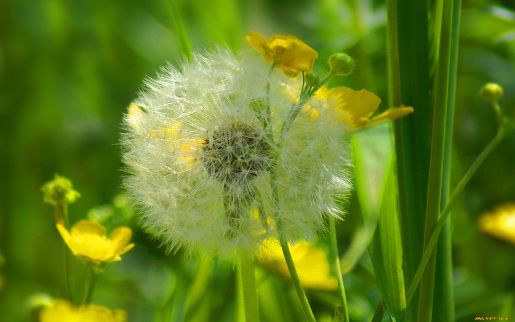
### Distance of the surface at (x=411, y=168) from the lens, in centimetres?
13.0 cm

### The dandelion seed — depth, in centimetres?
13.5 cm

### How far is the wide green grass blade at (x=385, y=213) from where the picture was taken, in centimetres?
13.0 cm

